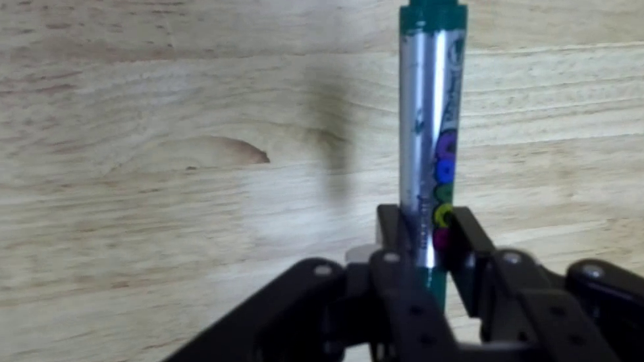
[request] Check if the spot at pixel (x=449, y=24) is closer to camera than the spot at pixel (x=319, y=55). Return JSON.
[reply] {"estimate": true}
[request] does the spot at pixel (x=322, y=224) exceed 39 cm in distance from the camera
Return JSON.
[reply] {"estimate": false}
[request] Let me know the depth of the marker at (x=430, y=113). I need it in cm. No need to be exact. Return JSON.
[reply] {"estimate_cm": 15}
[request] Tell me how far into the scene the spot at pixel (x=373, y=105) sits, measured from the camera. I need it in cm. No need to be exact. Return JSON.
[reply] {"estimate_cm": 24}
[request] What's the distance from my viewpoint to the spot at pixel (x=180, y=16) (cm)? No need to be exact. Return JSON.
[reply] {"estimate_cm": 22}
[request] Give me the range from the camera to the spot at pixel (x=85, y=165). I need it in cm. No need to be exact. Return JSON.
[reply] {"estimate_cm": 23}
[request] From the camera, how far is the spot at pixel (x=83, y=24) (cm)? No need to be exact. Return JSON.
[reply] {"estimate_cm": 21}
